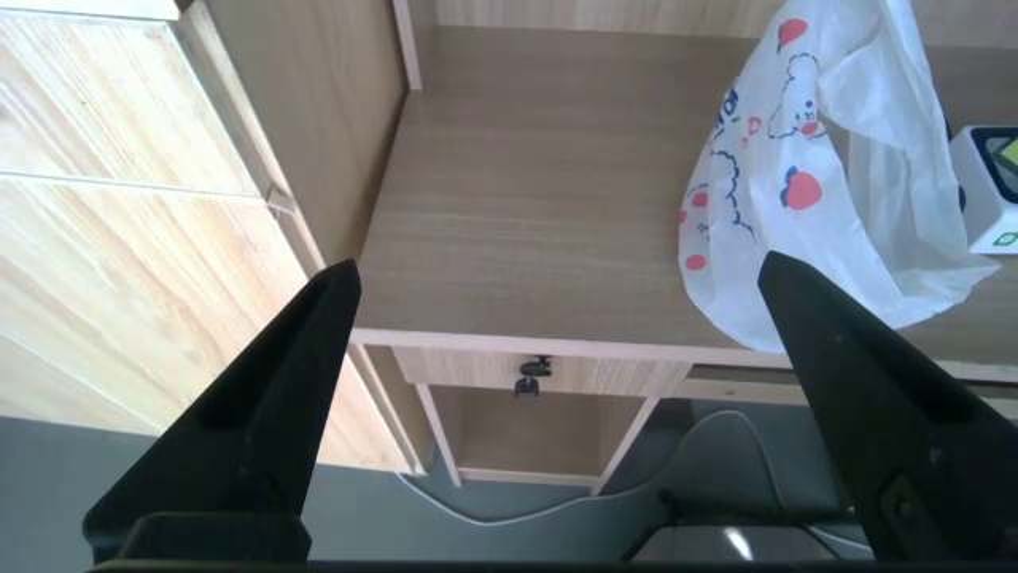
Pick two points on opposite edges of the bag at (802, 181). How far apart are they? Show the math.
Physical size ≈ 25.1 cm
Endpoints: (678, 232), (945, 124)
Size in pixels = √((945 - 678)² + (232 - 124)²) = 288 px
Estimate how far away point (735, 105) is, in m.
0.454
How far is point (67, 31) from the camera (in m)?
0.286
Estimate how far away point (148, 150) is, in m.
0.355
